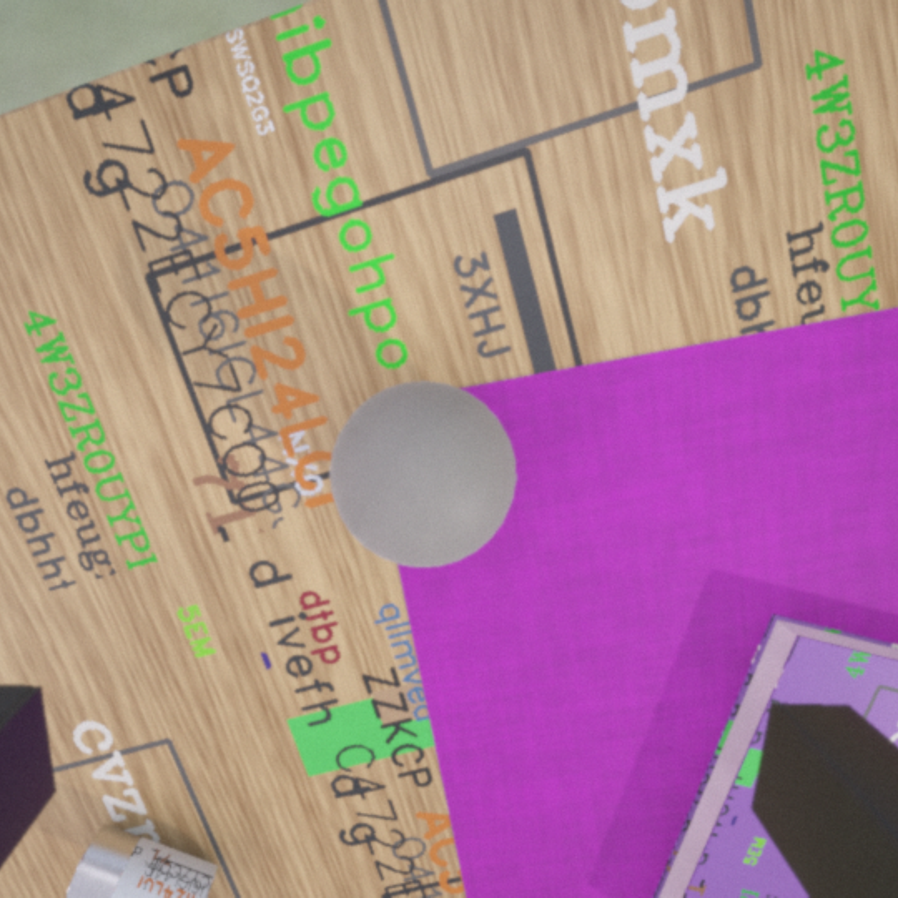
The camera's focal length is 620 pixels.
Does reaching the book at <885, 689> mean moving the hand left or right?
It's right for the book at <885, 689>.

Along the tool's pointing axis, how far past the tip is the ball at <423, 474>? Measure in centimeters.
8.9 cm ahead.

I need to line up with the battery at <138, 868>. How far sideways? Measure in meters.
Just about 0.105 m left.

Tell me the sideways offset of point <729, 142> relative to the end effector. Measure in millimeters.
I'd say 100 mm right.

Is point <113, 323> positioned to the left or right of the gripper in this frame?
Going by the photo, left.

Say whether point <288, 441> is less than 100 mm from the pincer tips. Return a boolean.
false

